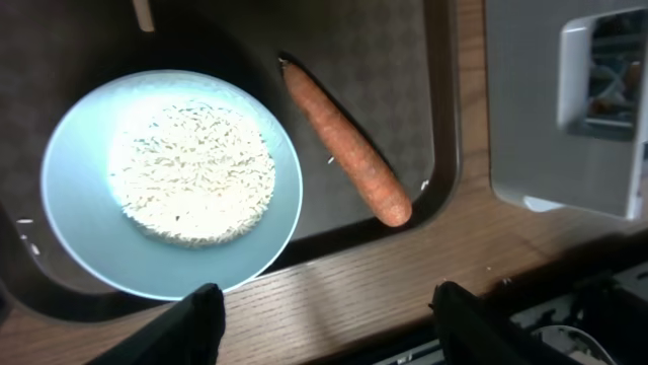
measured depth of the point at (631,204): 18 centimeters
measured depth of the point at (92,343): 22 centimeters
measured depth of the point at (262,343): 26 centimeters
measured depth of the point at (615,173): 18 centimeters
